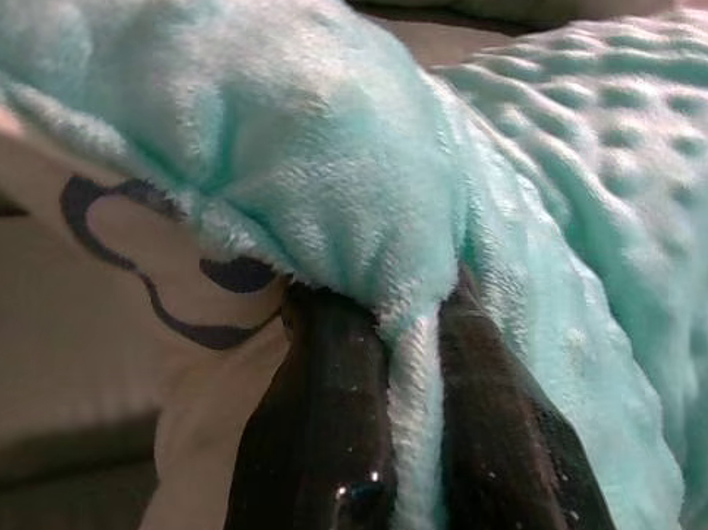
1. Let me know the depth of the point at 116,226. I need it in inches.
4 inches
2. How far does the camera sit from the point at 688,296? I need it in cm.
14 centimetres
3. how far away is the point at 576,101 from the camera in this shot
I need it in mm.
166 millimetres
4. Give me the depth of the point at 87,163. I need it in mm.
87 millimetres
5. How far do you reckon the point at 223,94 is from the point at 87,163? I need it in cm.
2 centimetres
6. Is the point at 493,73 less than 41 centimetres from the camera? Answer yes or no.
yes
